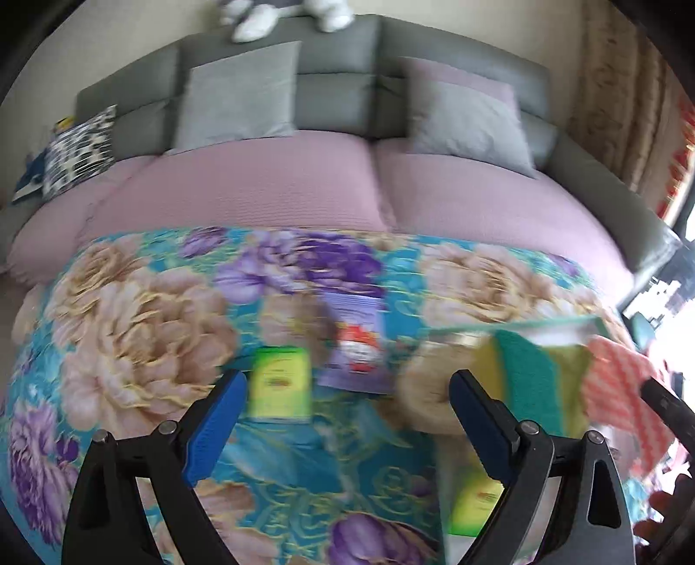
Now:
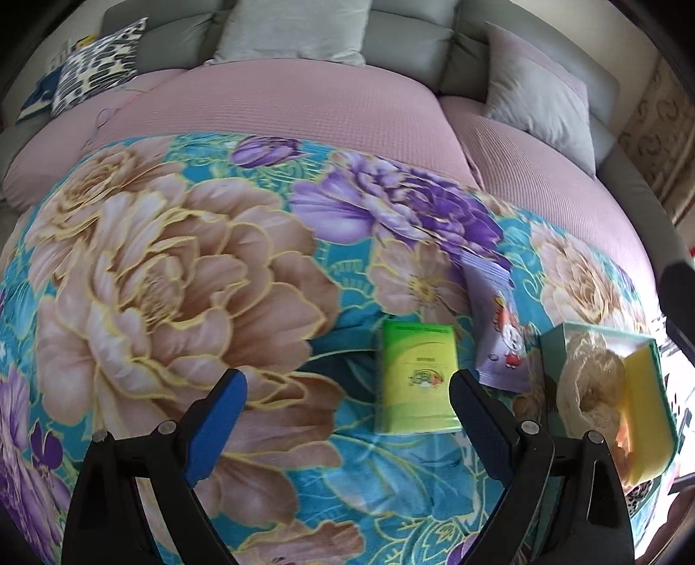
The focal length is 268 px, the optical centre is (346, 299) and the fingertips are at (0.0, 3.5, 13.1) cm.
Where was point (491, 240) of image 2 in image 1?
[367, 276]
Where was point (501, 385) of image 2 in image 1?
[349, 387]
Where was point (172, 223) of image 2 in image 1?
[145, 302]
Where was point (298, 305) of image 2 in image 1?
[213, 347]
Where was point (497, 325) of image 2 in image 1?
[335, 343]
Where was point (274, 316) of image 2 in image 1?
[200, 354]
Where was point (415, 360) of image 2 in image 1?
[269, 371]
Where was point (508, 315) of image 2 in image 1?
[355, 334]
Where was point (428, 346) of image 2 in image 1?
[280, 362]
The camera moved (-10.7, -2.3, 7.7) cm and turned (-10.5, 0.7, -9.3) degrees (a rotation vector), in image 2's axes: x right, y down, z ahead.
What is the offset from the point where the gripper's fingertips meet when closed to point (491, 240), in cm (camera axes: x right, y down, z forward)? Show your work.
Match in image 1: (367, 276)
Lens distortion: too large to triangulate
Estimated depth: about 22.3 cm
Right of the camera: about 13.8 cm
Down from the camera: about -5.6 cm
From the fingertips = (right, down, depth) - fingertips = (13.8, -5.6, 22.3) - (0.0, 3.5, 13.1) = (13.8, -9.1, 9.2) cm
Would the fingertips close on that exact spot? no
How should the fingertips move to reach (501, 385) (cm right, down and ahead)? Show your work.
Match in image 1: (349, 387)
Lens distortion: too large to triangulate
Estimated depth: about 14.3 cm
Right of the camera: about 9.8 cm
Down from the camera: about 5.5 cm
From the fingertips = (right, down, depth) - fingertips = (9.8, 5.5, 14.3) - (0.0, 3.5, 13.1) = (9.8, 2.0, 1.2) cm
Would the fingertips close on that exact spot? no
